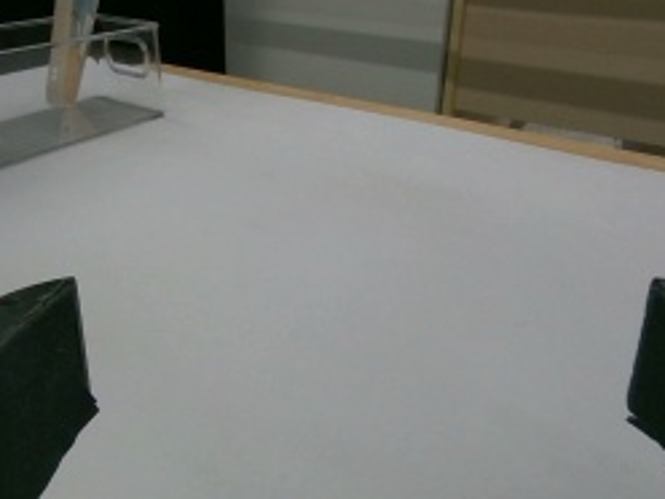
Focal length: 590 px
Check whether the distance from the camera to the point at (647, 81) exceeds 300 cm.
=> no
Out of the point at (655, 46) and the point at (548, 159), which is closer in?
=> the point at (548, 159)
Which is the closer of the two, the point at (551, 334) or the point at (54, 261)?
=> the point at (551, 334)
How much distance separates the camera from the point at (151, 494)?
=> 17.1 cm
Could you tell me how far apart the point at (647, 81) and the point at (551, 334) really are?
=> 128.8 cm
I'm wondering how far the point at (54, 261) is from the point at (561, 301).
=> 24.2 cm
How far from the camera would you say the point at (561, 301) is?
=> 26.5 cm
